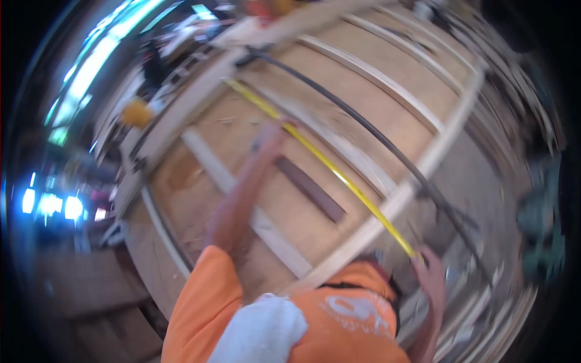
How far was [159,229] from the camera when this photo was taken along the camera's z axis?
49.8cm

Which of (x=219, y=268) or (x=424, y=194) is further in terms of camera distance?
(x=424, y=194)

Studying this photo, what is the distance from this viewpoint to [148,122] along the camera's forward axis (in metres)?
0.76

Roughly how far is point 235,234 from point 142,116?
972 mm

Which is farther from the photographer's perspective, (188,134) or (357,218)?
(188,134)

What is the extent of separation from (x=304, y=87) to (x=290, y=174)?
1.001ft

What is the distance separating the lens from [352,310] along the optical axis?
0.30 m

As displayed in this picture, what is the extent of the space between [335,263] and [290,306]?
0.23 m

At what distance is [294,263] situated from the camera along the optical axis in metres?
0.43

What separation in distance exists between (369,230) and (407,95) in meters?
0.44

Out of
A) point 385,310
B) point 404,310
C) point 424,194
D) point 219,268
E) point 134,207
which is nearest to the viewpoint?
point 219,268

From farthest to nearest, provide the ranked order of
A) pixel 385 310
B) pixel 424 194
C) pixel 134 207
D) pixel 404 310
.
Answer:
pixel 404 310 > pixel 134 207 > pixel 424 194 > pixel 385 310

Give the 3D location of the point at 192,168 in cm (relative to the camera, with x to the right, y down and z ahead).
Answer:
(-32.8, -8.2, 55.8)

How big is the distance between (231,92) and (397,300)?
0.87m

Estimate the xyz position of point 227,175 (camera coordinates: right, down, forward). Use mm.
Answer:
(-180, -50, 512)

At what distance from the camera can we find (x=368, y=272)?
464 mm

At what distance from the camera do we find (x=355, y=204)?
474mm

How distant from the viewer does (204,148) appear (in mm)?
549

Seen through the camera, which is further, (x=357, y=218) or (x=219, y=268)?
(x=357, y=218)

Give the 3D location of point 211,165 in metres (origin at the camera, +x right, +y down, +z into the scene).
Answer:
(-0.247, -0.086, 0.536)

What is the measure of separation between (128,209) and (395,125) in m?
1.15

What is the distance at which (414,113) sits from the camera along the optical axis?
1.483ft

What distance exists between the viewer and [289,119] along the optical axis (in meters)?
0.50
